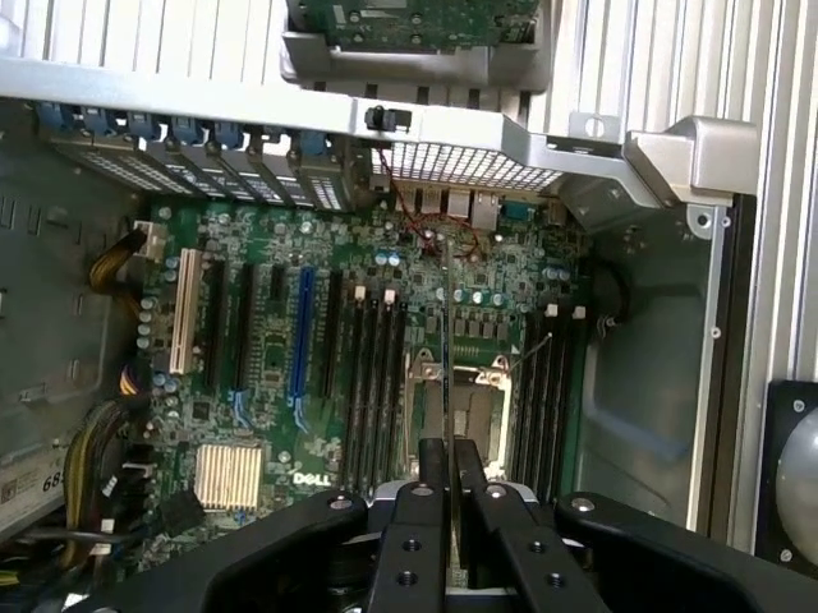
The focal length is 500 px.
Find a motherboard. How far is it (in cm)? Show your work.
Position in the image: (290, 325)
Opposite edges: (150, 383), (576, 384)
Span in the image = √((576 - 150)² + (384 - 383)²) = 426 px
Physical span ≈ 30.8 cm
Distance = focal length · physical span / span in the image = 500 · 30.8 / 426 = 36.2 cm
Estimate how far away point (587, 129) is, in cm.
23.9
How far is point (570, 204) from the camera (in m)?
0.315
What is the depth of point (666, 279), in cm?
27.4
